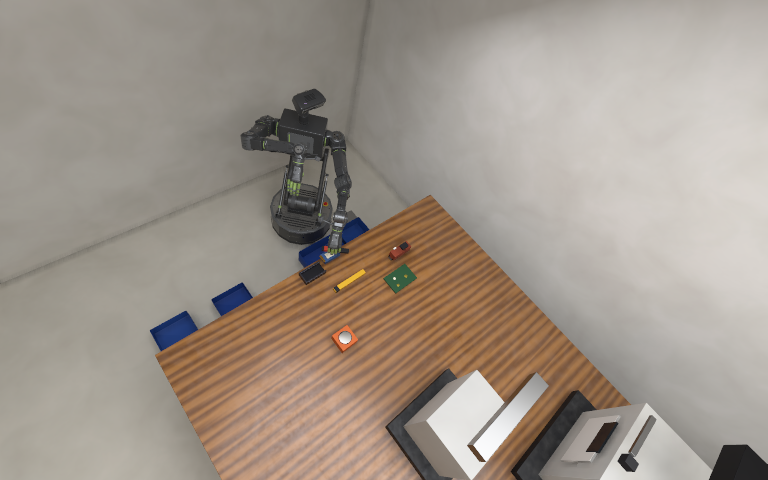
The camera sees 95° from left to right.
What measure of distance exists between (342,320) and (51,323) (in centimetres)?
207.9

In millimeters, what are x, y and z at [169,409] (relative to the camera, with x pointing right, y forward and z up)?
(-1392, 2308, -1100)

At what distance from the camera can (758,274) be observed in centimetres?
165.5

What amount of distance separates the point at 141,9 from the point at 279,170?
1742mm

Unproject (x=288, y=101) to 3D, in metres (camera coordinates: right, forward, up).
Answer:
(-0.783, 2.918, 1.136)

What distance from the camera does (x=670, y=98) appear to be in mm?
1599

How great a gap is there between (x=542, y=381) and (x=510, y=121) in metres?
1.623

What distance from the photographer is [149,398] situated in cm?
231.6

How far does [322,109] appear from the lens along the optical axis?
3254 millimetres

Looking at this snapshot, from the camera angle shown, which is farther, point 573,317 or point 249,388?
point 573,317

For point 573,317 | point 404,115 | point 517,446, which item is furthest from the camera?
point 404,115

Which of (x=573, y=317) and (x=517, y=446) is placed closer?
(x=517, y=446)

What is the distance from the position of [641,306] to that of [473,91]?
67.50 inches

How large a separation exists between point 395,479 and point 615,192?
6.143 feet

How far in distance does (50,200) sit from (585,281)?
3.519 meters

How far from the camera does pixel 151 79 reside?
2103 mm

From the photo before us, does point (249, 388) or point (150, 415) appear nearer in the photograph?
point (249, 388)

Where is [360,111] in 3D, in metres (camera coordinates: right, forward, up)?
(-0.228, 3.446, 1.245)

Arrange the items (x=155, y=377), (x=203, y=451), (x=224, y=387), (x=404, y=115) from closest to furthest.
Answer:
1. (x=224, y=387)
2. (x=203, y=451)
3. (x=155, y=377)
4. (x=404, y=115)

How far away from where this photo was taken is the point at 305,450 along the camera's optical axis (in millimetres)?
1630

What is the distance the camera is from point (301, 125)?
2194 mm

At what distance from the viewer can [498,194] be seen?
2619 millimetres

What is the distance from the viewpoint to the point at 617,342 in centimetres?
243.1
